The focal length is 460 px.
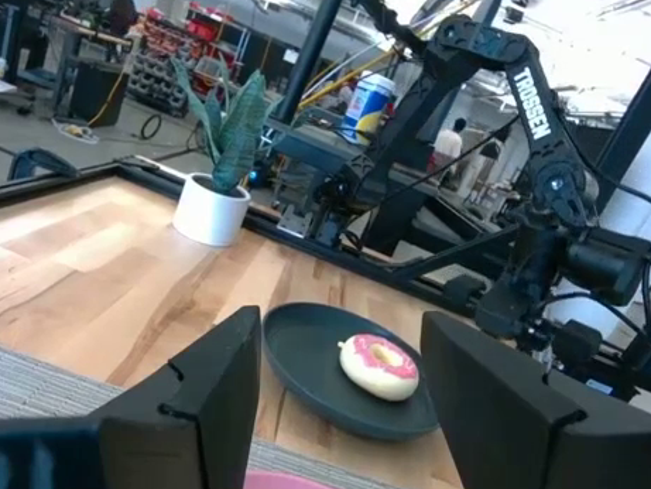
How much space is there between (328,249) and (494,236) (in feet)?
0.921

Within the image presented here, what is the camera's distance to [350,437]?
35.5 cm

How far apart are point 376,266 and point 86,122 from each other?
3485 millimetres

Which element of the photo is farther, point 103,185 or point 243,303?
point 103,185

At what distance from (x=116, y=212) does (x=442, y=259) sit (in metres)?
0.509

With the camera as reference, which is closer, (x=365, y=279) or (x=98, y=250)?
(x=98, y=250)

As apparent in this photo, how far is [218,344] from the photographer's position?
0.082m

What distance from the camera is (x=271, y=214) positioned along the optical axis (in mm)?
773

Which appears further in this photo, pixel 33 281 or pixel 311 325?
pixel 311 325

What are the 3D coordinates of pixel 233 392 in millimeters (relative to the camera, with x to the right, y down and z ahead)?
(-15, 24, 74)

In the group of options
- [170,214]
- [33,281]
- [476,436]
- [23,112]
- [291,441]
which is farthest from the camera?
[23,112]

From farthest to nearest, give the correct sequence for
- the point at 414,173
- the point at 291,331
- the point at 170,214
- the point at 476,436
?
the point at 414,173, the point at 170,214, the point at 291,331, the point at 476,436

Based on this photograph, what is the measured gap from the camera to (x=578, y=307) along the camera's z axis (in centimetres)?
59.9

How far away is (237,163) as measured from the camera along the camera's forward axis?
2.064 ft

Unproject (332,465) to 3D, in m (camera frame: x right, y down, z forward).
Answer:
(0.005, 0.155, 0.319)

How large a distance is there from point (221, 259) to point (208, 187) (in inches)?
5.55

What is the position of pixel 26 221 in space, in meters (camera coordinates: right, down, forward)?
(-0.317, -0.025, 0.467)

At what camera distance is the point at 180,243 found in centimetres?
56.0

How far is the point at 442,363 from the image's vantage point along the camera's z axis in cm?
9.4

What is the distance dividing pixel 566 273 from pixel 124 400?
0.561m

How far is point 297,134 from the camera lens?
715 mm

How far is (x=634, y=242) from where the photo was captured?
0.497 metres

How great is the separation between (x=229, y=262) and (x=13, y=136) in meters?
2.907
